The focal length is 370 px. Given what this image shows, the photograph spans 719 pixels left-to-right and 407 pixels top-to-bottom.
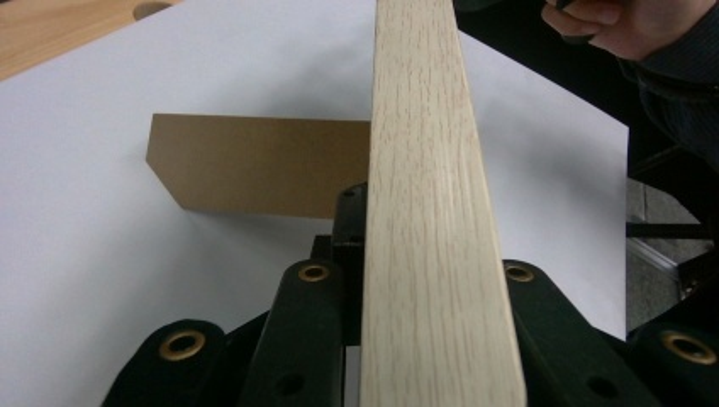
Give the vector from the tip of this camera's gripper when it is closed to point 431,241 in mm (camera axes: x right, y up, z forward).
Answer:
(4, -5, -40)

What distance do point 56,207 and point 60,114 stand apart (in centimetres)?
7.8

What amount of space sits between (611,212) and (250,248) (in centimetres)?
36.1

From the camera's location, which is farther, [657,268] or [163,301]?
[657,268]

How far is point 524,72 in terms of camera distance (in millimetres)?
492

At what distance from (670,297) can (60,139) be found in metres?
1.860

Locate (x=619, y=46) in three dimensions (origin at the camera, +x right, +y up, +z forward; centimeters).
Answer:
(19.9, 12.0, 27.9)

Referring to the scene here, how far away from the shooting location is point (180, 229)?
237mm

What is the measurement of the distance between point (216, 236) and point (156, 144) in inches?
2.77

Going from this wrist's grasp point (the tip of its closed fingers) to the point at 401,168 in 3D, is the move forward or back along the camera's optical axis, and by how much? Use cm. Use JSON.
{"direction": "back", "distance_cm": 2.8}

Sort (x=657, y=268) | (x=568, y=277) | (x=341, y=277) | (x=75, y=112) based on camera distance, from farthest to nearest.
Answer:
(x=657, y=268)
(x=568, y=277)
(x=75, y=112)
(x=341, y=277)

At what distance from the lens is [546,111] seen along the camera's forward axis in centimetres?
45.3

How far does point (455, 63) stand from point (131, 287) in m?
0.209

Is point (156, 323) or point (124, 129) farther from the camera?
point (124, 129)

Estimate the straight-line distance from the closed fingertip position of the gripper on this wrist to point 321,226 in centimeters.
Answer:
16.3

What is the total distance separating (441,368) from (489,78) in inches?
18.12

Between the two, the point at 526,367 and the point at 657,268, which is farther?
the point at 657,268

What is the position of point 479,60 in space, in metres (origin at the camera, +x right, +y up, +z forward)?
(0.153, 0.185, 0.472)

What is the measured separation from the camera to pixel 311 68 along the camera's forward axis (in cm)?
36.5

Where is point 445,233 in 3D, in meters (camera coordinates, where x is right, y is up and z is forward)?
(0.017, -0.006, 0.073)

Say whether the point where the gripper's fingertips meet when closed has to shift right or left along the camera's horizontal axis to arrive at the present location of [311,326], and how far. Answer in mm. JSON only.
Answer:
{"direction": "left", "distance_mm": 19}

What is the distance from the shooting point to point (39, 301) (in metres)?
0.194

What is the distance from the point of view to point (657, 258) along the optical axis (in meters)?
1.502

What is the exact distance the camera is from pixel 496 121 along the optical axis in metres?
0.408

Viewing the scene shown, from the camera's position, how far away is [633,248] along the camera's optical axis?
4.907 ft

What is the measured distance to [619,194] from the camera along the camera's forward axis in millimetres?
402

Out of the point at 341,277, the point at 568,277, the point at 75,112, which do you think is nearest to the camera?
the point at 341,277
